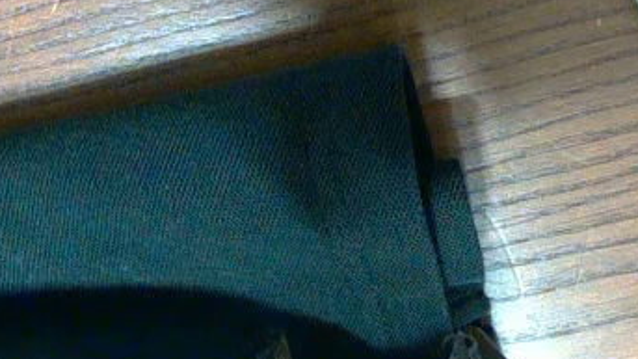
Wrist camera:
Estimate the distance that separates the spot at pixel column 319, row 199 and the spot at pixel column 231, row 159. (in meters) About 0.019 meters apart.
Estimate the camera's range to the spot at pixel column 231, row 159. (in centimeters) Somewhere near 12.3 centimeters.
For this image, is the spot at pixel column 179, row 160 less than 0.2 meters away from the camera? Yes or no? yes
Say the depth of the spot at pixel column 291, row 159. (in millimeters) It's roughly 122 millimeters from the lens.
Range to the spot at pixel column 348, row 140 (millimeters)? About 119 millimeters.
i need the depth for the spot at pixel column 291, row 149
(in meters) The spot at pixel column 291, row 149 sits about 0.121 meters away.
